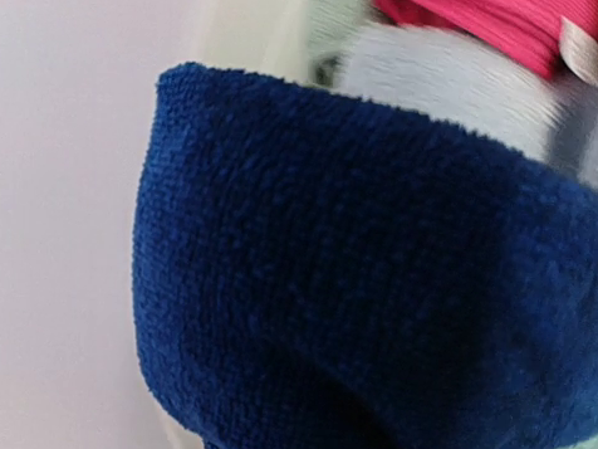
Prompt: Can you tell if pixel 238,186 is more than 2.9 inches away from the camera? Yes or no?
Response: no

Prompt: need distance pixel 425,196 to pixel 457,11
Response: 2.9 inches

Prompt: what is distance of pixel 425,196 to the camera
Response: 1.9 inches

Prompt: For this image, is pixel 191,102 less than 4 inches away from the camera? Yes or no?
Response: yes

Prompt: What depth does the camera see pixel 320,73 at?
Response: 6.2 inches

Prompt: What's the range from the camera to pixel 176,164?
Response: 2.2 inches

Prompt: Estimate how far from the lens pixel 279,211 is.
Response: 2.0 inches

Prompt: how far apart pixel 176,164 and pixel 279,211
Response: 0.7 inches

